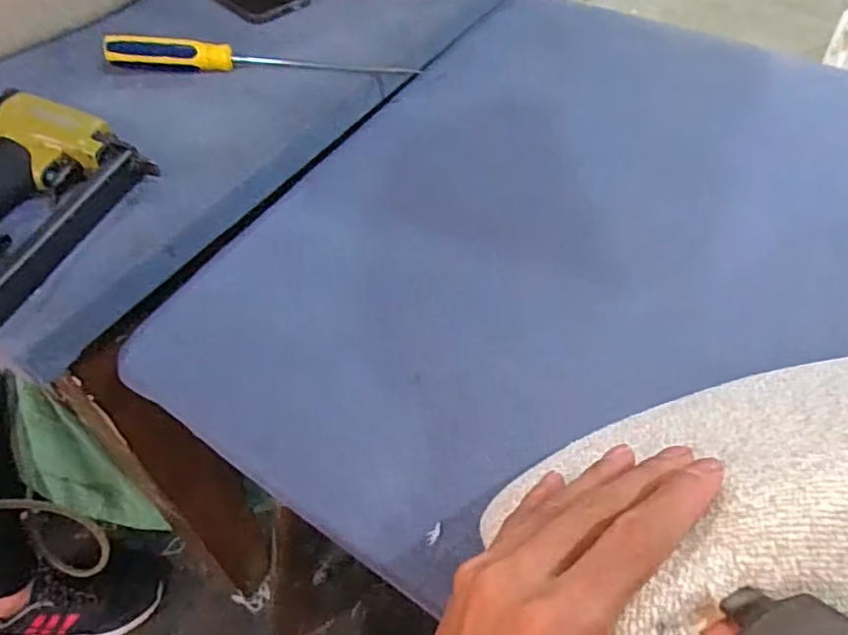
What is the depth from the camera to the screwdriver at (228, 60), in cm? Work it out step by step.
Edge pixels: (103, 48), (421, 72)
Actual span parallel to the image plane ≈ 31.2 cm
Span in pixels = √((421 − 103)² + (72 − 48)²) = 319 px
Focal length ≈ 620 px
Distance from the camera = focal length × actual span / span in pixels = 620 × 31.2 / 319 = 60.6 cm
